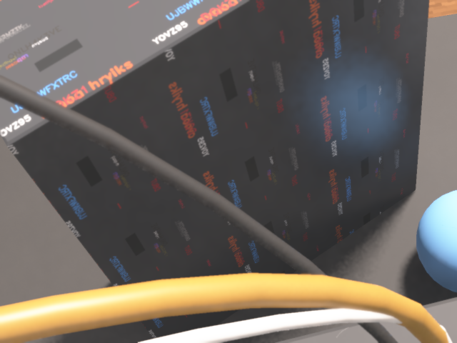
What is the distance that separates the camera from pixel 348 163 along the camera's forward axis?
349 mm

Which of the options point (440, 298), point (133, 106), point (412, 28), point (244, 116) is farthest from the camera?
point (440, 298)

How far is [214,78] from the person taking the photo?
25.4cm

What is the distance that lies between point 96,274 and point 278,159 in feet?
0.52

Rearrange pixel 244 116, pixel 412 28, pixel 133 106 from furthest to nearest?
pixel 412 28, pixel 244 116, pixel 133 106

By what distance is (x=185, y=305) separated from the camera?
0.17 m

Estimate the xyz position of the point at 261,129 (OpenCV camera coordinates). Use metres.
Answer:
(0.013, -0.016, 0.290)

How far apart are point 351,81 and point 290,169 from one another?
0.05 meters

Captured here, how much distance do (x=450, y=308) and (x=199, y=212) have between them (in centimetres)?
10.4

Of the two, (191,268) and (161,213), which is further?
(191,268)

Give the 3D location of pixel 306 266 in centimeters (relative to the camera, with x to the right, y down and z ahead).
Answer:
(2.4, 2.9, 22.9)

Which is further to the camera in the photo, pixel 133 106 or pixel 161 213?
pixel 161 213

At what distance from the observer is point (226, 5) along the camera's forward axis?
236 millimetres

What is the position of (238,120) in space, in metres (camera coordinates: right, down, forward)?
(0.004, -0.019, 0.278)

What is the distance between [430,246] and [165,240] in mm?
130

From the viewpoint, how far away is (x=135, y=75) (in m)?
0.23

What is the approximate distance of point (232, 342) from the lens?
38.9 centimetres

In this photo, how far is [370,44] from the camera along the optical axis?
29.1 centimetres

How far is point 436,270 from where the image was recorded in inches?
14.08

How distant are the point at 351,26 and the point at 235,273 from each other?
14.1 cm

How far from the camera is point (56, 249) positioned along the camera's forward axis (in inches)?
17.16

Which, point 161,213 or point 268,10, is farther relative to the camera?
point 161,213

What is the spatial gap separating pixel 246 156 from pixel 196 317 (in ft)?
0.37
